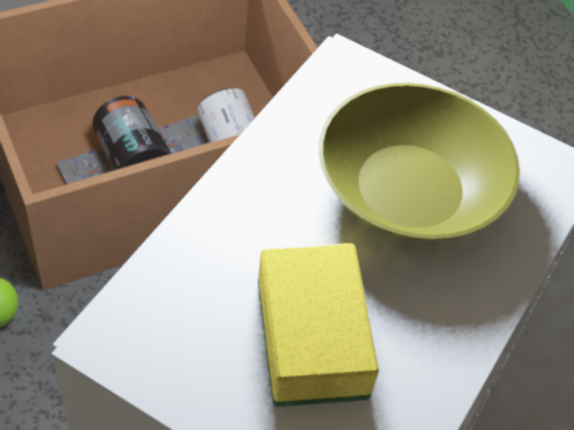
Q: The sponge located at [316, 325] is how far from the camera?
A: ~0.57 meters
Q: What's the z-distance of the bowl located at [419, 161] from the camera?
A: ~0.69 meters
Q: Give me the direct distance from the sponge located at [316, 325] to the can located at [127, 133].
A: ~0.73 meters
